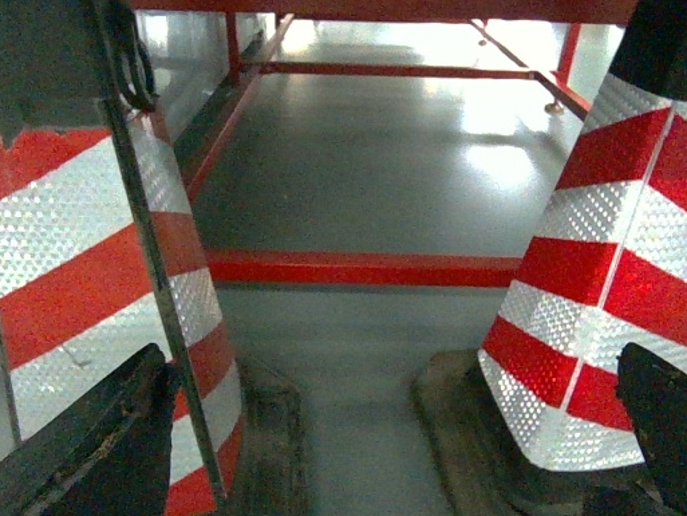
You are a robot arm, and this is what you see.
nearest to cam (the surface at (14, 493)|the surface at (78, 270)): the surface at (14, 493)
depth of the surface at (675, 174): 47 centimetres
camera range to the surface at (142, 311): 44 centimetres
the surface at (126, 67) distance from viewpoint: 39 centimetres
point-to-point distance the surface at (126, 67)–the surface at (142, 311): 19 centimetres
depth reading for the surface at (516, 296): 66 centimetres
